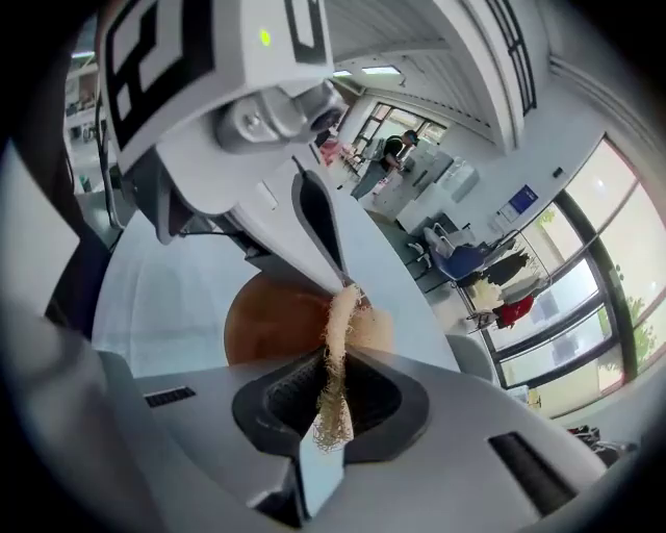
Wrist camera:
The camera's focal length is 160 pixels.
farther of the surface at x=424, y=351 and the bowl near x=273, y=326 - the surface at x=424, y=351
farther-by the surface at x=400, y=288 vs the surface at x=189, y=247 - 183 millimetres
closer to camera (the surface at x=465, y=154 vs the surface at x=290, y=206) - the surface at x=290, y=206
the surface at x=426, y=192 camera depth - 2620 millimetres
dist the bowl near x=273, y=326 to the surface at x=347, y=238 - 340 millimetres
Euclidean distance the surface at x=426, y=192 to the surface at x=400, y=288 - 3128 millimetres
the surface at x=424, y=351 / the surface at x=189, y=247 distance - 509 millimetres
